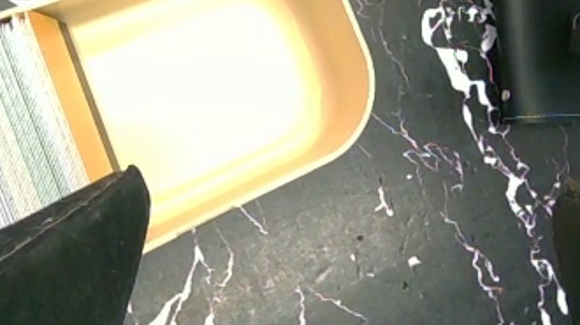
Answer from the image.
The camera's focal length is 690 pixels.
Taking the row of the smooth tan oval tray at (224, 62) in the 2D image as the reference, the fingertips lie below it.
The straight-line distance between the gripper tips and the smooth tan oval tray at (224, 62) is 18.1 cm.
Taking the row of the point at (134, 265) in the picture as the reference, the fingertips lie above it.
